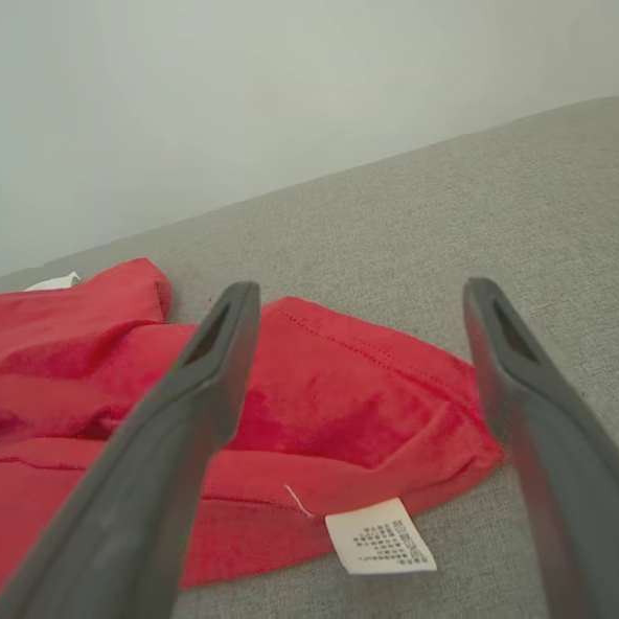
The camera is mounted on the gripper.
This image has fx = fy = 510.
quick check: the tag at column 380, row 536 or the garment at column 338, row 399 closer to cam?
tag
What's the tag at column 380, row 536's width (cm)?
2.8
